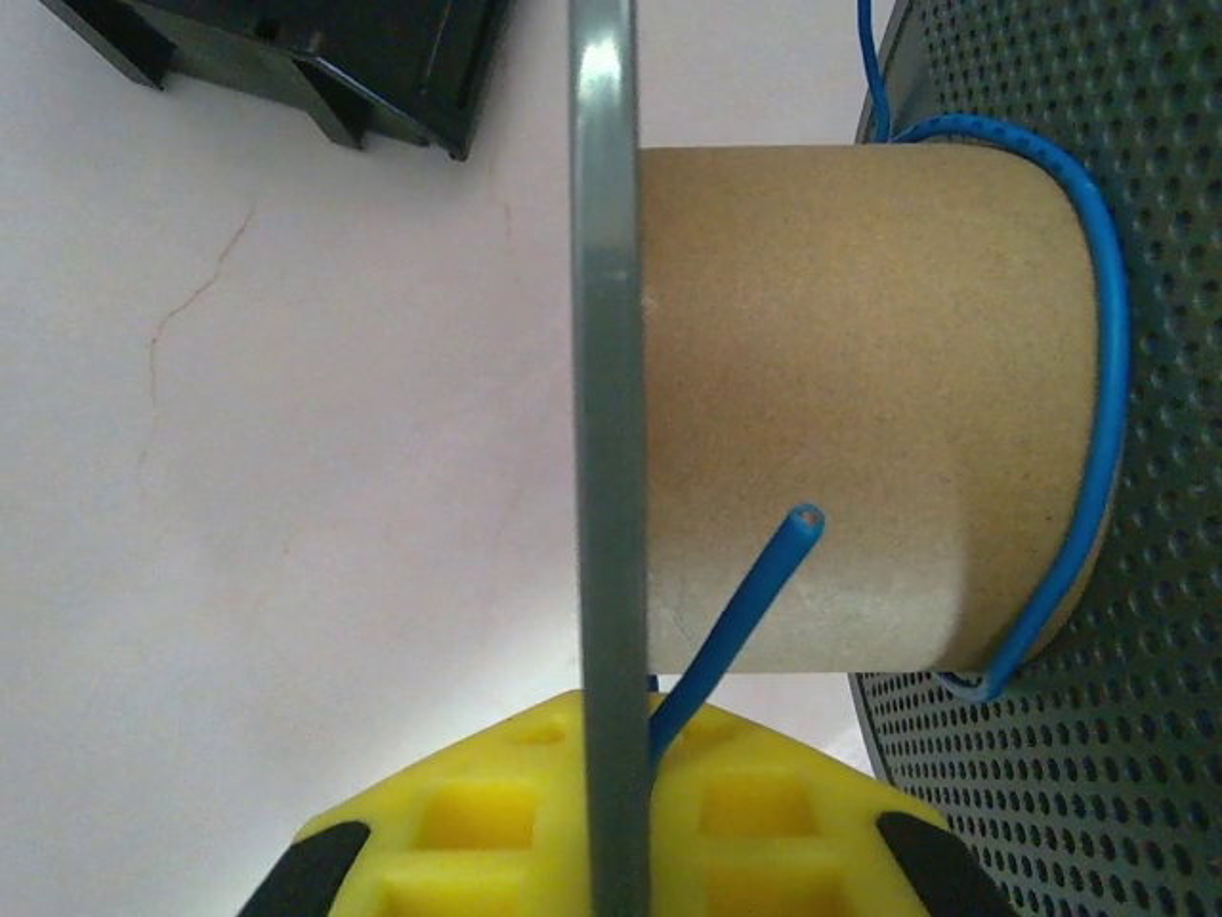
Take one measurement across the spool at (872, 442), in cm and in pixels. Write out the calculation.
Actual size ~ 7.5 cm
Opposite edges: (866, 147), (877, 669)
Apparent size = sqrt((877 - 866)**2 + (669 - 147)**2) = 522 px
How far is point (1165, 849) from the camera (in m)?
0.08
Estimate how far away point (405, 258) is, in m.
0.31
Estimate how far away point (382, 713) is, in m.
0.30
